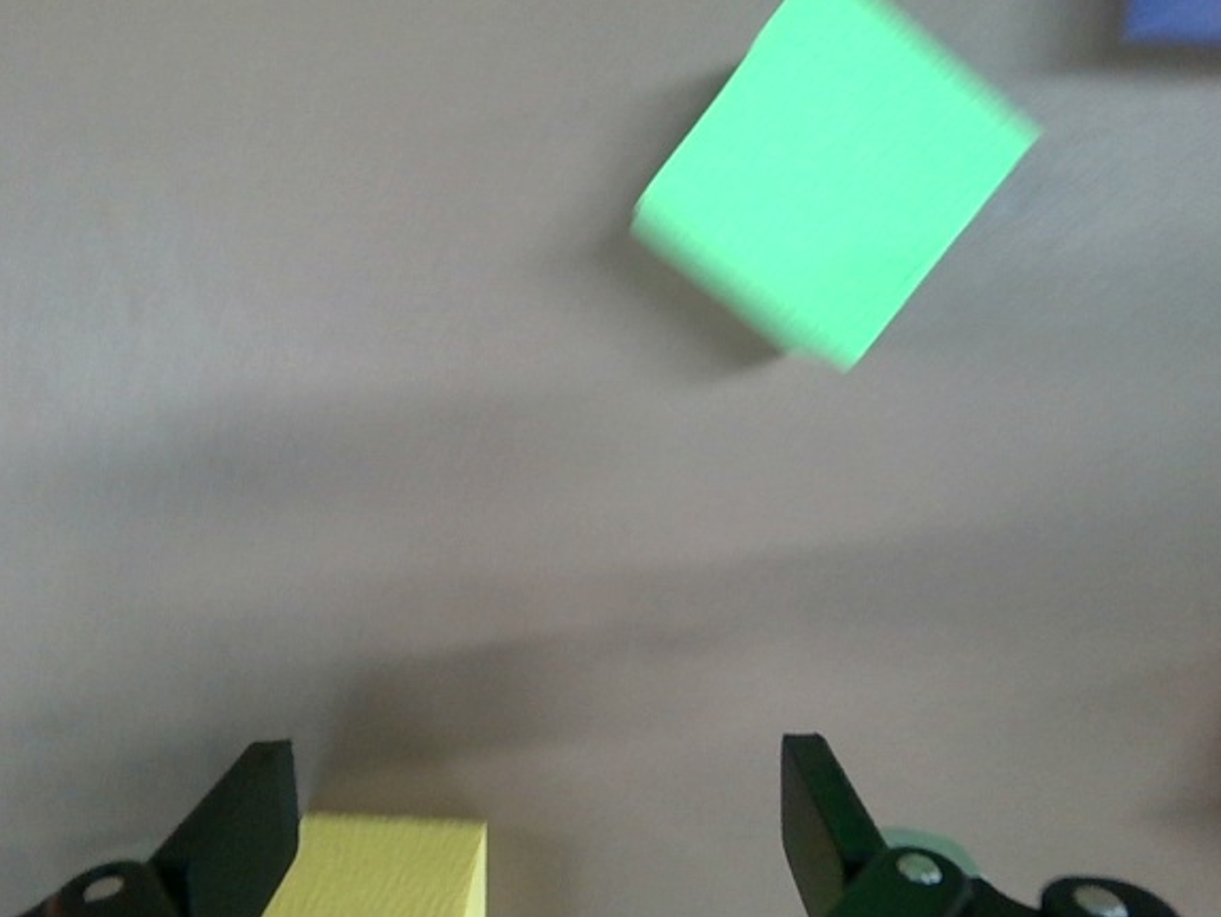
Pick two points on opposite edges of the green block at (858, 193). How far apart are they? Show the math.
Physical size ~ 5.9 cm
Endpoints: (725, 87), (940, 259)
Apparent size = sqrt((940 - 725)**2 + (259 - 87)**2) = 275 px
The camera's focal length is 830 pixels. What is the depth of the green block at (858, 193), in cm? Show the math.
Depth = focal length * physical size / apparent size = 830 * 5.9 / 275 = 17.8 cm
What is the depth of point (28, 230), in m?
0.237
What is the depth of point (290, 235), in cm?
23.7
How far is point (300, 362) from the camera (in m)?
0.242
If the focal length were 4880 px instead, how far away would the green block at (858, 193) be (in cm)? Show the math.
Depth = focal length * physical size / apparent size = 4880 * 5.9 / 275 = 104.7 cm
